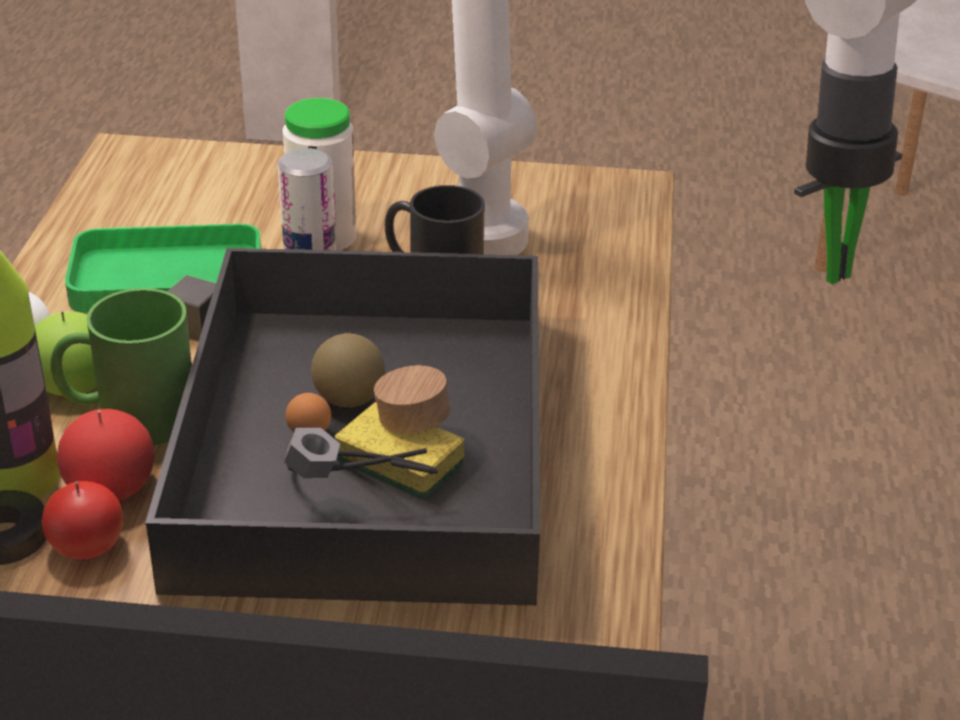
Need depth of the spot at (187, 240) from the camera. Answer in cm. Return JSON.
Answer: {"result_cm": 168}
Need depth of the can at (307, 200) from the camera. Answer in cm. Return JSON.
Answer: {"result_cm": 157}
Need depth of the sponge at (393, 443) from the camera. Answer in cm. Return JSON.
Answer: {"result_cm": 138}
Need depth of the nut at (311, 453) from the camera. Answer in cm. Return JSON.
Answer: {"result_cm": 131}
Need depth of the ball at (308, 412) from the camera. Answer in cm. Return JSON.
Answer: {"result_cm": 140}
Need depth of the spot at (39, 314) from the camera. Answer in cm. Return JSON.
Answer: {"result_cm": 149}
